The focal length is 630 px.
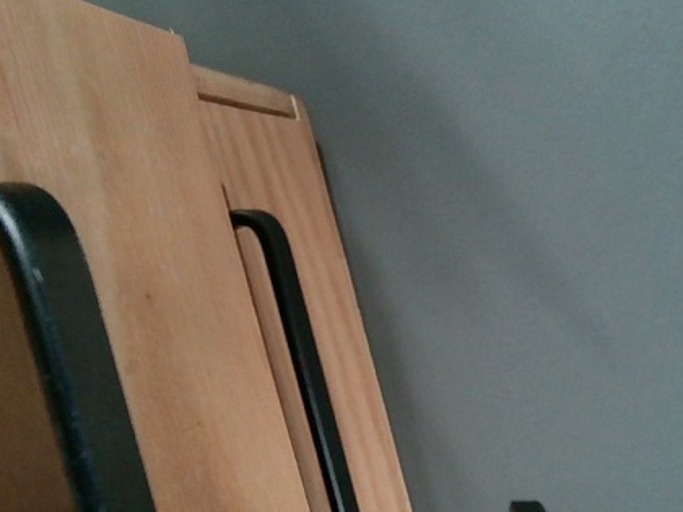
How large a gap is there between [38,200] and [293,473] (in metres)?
0.14

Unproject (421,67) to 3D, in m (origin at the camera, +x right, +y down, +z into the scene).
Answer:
(0.046, -0.107, 0.364)

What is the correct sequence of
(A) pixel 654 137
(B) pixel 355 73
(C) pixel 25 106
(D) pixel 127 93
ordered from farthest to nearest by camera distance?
1. (B) pixel 355 73
2. (A) pixel 654 137
3. (D) pixel 127 93
4. (C) pixel 25 106

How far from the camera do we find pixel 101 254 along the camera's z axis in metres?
0.17

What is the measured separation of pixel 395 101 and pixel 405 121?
0.043ft

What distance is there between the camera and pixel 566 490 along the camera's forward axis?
0.35 metres

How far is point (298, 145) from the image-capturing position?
1.226 ft

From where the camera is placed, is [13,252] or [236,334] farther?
[236,334]

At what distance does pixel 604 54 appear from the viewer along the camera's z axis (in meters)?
0.32

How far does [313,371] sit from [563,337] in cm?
15.3

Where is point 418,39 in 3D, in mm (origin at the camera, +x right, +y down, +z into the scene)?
(44, -123, 364)

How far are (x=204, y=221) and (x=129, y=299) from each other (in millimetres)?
47

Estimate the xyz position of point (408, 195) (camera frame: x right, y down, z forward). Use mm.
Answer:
(40, -35, 374)

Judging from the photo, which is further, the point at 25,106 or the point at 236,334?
the point at 236,334

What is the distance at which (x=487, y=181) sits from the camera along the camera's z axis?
0.35m

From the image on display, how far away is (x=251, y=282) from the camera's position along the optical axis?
0.27 metres

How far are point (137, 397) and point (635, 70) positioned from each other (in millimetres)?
283

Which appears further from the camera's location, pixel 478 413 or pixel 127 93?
pixel 478 413

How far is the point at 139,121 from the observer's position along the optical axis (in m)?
0.20

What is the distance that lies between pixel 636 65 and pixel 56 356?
308 millimetres

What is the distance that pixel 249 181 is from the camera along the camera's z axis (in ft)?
1.03

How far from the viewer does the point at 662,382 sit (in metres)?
0.32

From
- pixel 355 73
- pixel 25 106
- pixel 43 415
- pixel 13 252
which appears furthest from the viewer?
pixel 355 73
